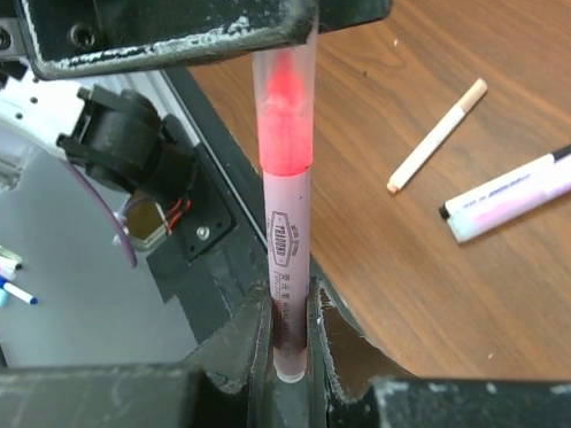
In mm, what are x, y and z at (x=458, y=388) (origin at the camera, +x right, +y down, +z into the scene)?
(13, 13, 33)

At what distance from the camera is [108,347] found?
0.502m

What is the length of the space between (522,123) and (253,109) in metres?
0.282

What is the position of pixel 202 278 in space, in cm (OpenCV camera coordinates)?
(-8.6, 6.7, 47.0)

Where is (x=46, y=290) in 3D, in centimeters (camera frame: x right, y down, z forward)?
(-31.3, 10.1, 58.9)

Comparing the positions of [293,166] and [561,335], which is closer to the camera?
[293,166]

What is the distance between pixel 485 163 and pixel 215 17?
0.342m

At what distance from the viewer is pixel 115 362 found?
0.490 m

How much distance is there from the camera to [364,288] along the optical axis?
1.272 feet

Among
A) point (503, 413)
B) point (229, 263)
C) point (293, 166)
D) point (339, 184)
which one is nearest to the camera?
point (503, 413)

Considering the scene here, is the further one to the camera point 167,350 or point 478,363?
point 167,350

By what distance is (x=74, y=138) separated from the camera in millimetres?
398

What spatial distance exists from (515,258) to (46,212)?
0.602m

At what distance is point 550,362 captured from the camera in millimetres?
303

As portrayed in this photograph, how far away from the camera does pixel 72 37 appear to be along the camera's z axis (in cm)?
11.0

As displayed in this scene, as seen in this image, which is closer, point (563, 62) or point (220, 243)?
point (563, 62)

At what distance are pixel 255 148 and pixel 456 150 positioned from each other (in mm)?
215

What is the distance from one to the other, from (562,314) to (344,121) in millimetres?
260

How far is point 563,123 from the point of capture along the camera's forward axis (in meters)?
0.352

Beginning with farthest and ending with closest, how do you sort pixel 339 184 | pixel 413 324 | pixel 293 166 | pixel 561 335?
pixel 339 184
pixel 413 324
pixel 561 335
pixel 293 166

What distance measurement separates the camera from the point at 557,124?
354 mm

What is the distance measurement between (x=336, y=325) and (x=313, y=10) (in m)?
0.064

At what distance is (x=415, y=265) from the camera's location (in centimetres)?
37.3
